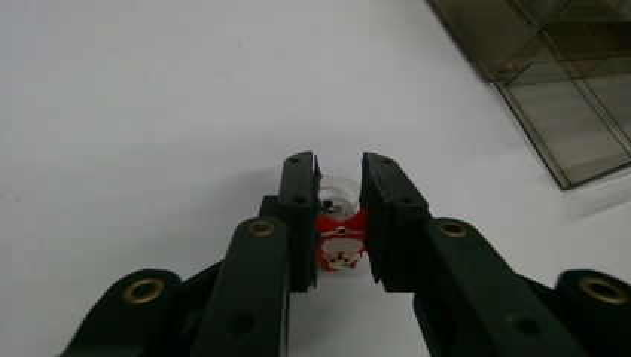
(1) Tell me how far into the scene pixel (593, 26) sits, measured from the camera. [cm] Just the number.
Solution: 17.2
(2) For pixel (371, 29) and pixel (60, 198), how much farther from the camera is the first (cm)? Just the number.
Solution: 8.3
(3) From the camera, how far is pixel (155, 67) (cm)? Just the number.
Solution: 13.4
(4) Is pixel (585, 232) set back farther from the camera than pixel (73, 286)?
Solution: Yes.
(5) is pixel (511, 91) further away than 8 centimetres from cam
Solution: Yes.
